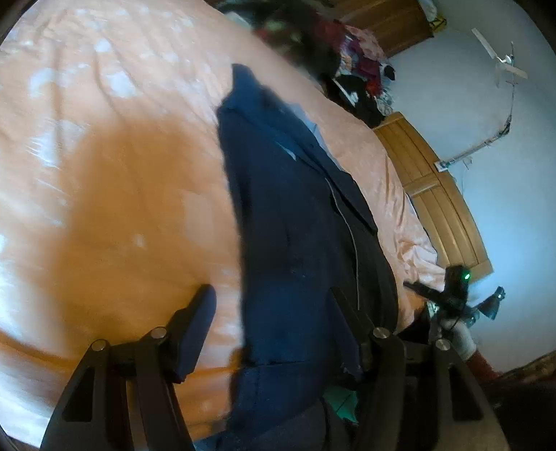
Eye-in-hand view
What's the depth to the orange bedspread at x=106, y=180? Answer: 9.0 centimetres
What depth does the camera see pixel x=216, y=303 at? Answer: 11.8 centimetres
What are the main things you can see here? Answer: bed, dark garment, clothes pile, gripper fingers
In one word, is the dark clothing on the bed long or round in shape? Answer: Long
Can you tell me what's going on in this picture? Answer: A dark piece of clothing lies stretched out on a bed with a pale orange cover, seen from just behind a black gripper.
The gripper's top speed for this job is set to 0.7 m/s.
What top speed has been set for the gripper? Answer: The gripper's top speed is set to 0.7 m/s.
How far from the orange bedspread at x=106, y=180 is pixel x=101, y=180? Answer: 0.3 centimetres
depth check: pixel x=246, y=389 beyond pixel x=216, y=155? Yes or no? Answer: No
